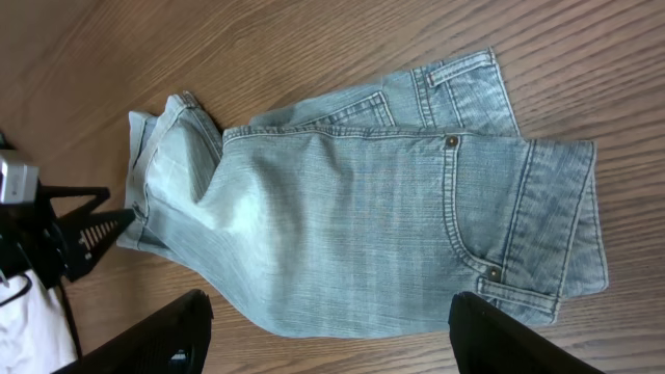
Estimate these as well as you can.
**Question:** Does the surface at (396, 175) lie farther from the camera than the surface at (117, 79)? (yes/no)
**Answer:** No.

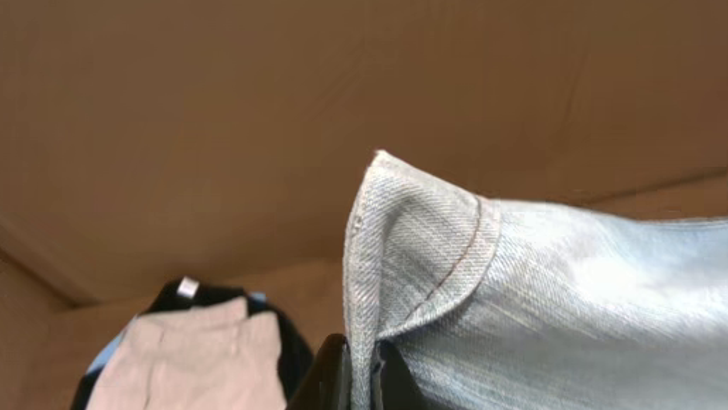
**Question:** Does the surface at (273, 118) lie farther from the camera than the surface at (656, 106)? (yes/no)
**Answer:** No.

